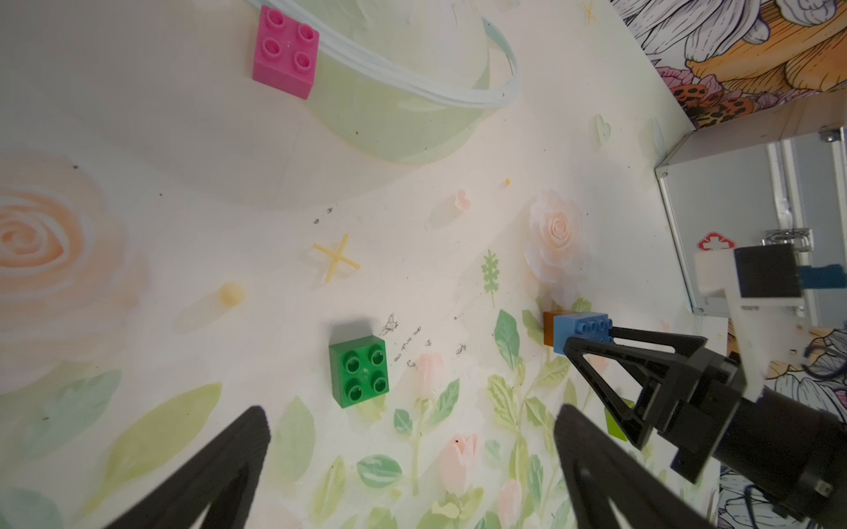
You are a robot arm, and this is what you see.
After a horizontal flip of this frame, like a selfie preview, where would the pink brick near [286, 39] appear: left or right?
Right.
If the pink brick near [286, 39] gets towed away from the middle of the image, which side goes first, left or right?
Left.
